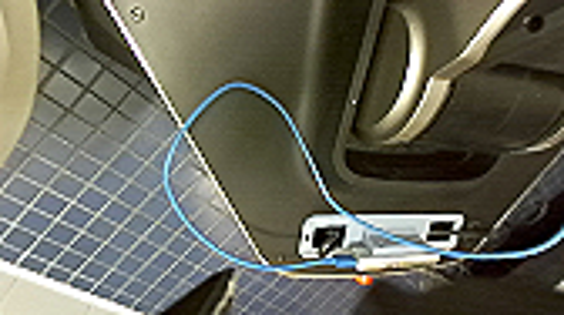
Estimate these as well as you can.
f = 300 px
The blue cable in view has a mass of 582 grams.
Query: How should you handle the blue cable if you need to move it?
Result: Gently, without yanking or kinking it
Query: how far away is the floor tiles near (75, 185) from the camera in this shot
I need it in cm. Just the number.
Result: 56.5
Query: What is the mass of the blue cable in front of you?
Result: The blue cable has a mass of 582 grams.
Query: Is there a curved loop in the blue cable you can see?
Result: Yes, it is looped
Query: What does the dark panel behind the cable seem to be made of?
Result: Plastic
